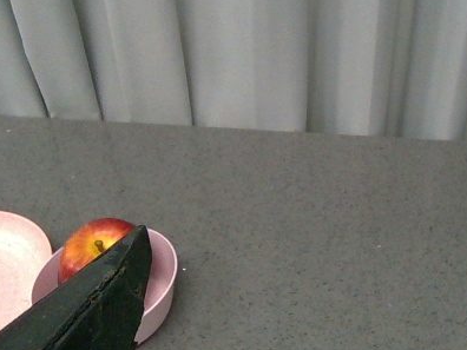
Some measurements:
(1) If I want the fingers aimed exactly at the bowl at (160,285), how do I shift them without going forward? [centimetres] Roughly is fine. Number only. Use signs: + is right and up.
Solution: -13, -26
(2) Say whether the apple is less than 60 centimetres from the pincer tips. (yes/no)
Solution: yes
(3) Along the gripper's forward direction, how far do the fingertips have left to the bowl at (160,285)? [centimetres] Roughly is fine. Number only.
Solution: 22
